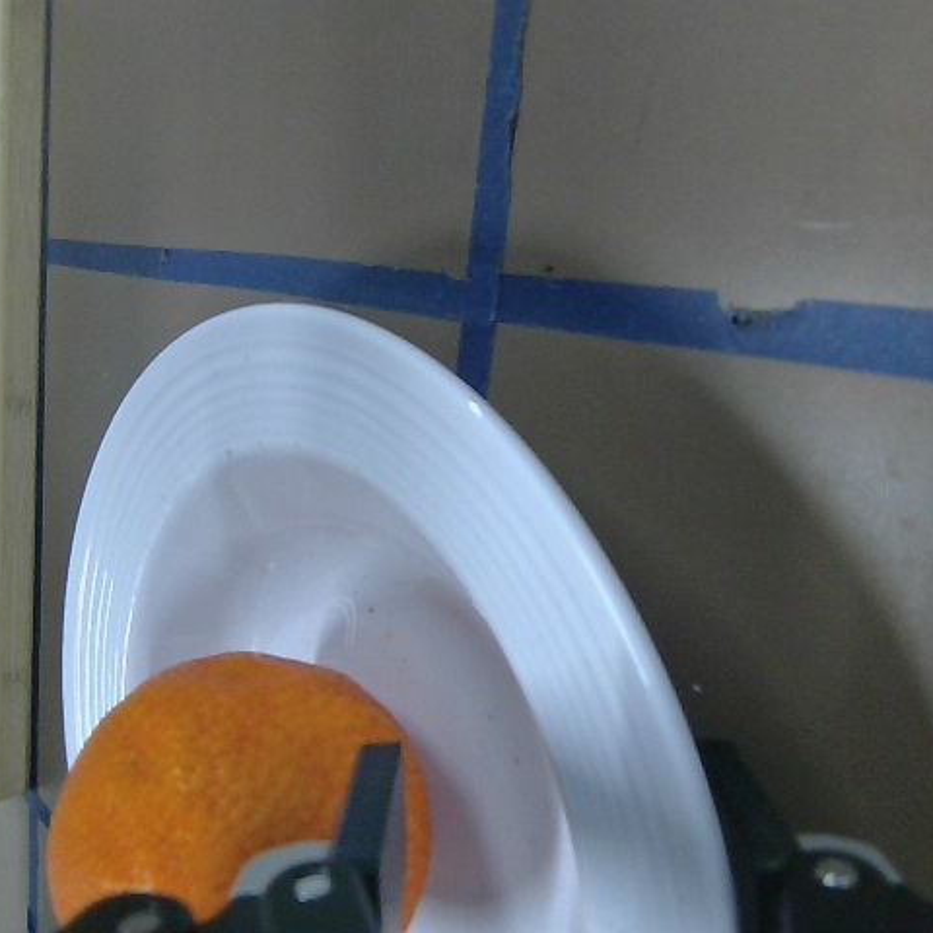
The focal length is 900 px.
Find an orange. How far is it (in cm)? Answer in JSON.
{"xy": [224, 759], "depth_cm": 16.0}
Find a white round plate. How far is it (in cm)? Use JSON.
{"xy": [306, 494], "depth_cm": 19.7}
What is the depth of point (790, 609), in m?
0.144
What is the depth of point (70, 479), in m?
0.339
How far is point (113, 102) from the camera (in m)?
0.295
